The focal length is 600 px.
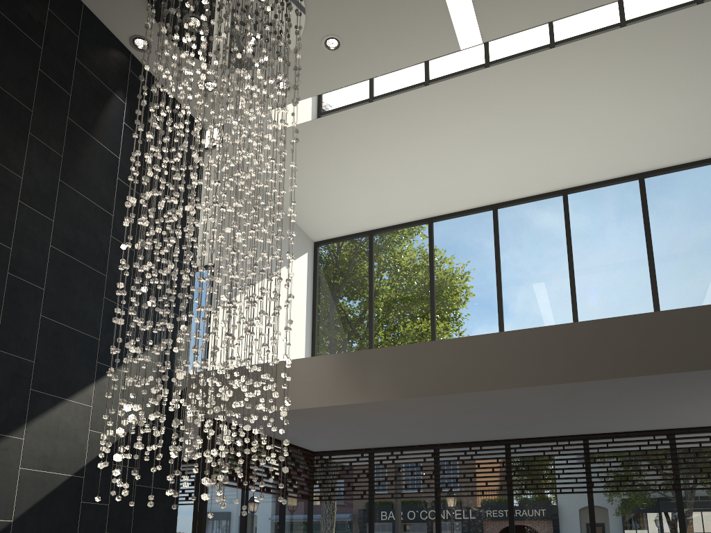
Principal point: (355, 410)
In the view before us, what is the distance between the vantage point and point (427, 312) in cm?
789

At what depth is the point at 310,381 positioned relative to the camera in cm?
564

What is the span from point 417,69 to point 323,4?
110cm

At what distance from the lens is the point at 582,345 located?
15.5 feet

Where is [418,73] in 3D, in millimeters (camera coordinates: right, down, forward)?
(598, -3211, 5701)

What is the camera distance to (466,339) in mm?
5131

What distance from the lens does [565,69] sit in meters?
5.65

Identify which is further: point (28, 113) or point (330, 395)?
point (330, 395)

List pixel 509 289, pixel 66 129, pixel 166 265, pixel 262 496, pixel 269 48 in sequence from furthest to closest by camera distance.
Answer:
pixel 509 289 > pixel 166 265 > pixel 269 48 > pixel 66 129 > pixel 262 496

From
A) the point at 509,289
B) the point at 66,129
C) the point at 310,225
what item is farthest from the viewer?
the point at 310,225

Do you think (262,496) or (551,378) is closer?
(262,496)

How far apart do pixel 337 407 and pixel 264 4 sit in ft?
10.7

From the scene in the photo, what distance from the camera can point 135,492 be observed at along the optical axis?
5.07 m

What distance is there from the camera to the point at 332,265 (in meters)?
8.64

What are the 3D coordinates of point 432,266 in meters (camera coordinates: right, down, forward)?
(1.03, -1.91, 7.98)

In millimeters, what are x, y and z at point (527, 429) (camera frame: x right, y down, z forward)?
(1868, 214, 6507)

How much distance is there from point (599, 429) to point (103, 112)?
567 cm

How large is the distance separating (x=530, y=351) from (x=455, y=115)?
2.96 m

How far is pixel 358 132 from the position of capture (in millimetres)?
6518

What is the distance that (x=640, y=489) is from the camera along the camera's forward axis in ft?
21.2

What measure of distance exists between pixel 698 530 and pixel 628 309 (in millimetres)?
2537

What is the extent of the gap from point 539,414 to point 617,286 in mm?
2319

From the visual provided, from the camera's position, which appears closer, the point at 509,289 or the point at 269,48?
the point at 269,48
